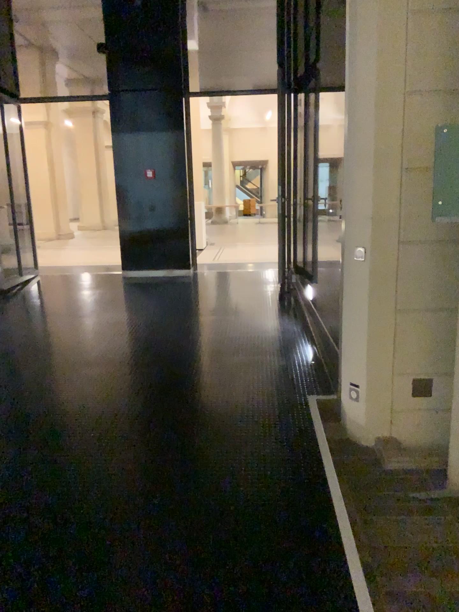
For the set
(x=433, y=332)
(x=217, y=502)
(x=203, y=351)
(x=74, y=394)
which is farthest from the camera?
(x=203, y=351)

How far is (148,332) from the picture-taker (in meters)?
4.89

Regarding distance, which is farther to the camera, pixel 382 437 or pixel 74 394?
pixel 74 394

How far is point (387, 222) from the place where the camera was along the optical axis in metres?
2.90

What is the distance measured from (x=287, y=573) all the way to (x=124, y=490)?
0.95 m

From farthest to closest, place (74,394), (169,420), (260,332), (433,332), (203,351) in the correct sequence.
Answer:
(260,332) → (203,351) → (74,394) → (169,420) → (433,332)

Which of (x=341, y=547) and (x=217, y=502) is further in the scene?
(x=217, y=502)

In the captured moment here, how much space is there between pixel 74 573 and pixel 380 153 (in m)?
2.53

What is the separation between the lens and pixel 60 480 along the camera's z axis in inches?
103

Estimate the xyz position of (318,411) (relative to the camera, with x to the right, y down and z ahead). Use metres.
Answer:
(0.57, 0.70, 3.34)

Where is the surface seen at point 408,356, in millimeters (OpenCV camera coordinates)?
(1074, 313, 3080)

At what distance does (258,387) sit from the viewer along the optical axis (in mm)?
3680

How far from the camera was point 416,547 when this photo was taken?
225 centimetres

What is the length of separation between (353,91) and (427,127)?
1.50 feet

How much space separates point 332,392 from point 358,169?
59.9 inches

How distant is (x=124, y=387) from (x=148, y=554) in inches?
67.4

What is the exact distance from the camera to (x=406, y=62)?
107 inches

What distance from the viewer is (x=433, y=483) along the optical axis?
2.72 metres

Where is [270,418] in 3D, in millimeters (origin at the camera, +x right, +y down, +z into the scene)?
(252, 724, 3242)

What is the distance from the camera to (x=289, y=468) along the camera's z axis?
2.70m

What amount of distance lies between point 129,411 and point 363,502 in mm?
1580

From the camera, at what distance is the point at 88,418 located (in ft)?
10.8

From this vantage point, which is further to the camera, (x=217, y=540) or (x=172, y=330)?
(x=172, y=330)
